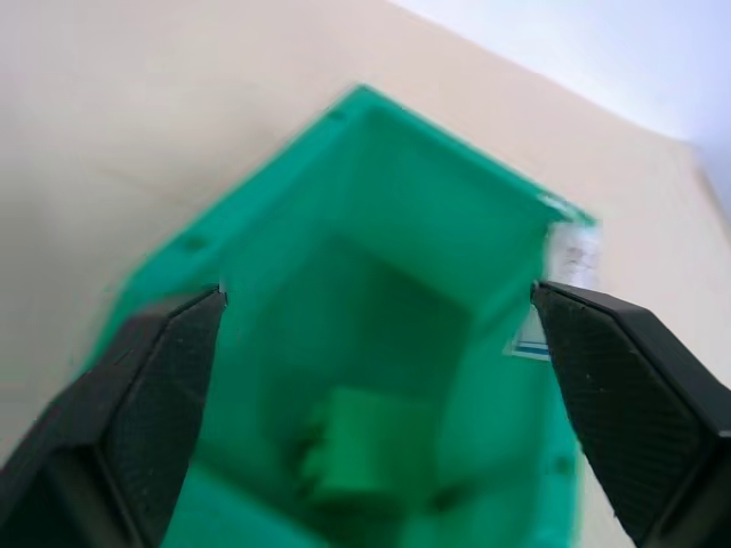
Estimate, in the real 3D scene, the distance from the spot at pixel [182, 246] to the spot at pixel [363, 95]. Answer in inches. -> Approx. 4.1 in
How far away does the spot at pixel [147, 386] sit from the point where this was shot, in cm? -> Approx. 6.3 cm
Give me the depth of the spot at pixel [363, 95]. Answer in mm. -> Approx. 185 mm
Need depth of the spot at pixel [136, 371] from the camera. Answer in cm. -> Approx. 6.2 cm
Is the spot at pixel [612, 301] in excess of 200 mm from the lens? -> No
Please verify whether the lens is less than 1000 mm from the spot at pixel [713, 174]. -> Yes
